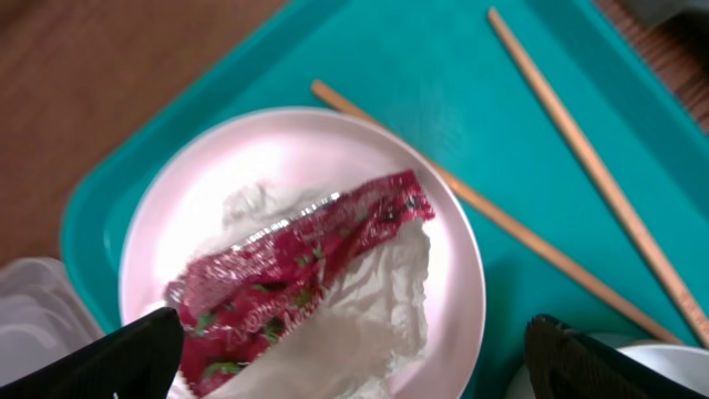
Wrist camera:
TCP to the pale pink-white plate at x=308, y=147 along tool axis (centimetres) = 10.9
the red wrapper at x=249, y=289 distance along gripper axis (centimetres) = 6.0
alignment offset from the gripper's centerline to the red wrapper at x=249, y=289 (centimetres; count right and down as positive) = -4.8, 3.7
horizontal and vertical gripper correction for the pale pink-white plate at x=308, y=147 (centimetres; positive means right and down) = -2.4, -1.5
